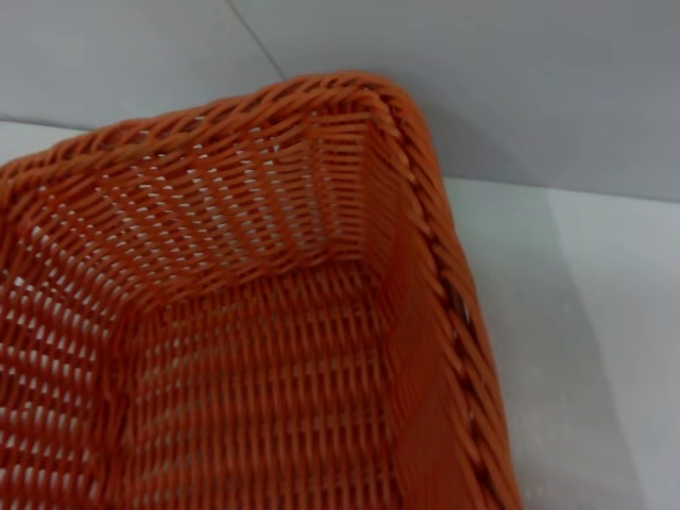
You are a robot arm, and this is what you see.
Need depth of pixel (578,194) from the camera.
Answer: 320mm
